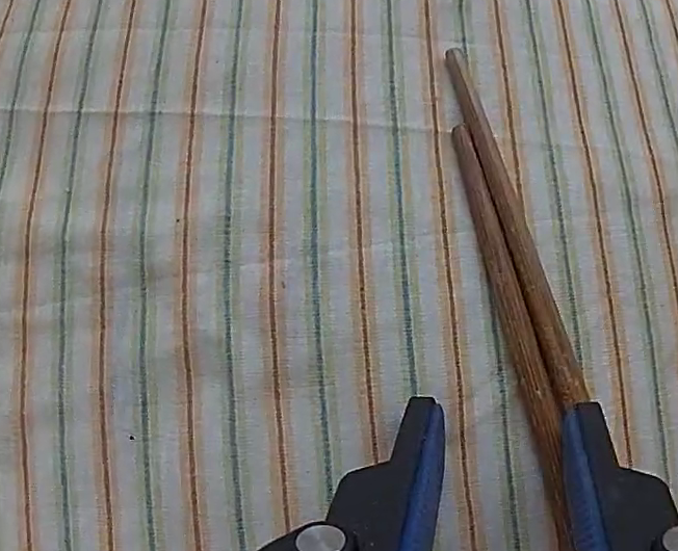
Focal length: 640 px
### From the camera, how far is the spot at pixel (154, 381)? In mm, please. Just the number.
127

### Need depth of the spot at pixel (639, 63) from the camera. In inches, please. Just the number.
6.1

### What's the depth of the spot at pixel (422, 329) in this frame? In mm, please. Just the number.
134

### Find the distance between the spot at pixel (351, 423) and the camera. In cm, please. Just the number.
12.8

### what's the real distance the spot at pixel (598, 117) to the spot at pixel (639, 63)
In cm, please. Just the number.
2.4

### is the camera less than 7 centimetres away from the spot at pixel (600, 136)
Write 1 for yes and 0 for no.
0

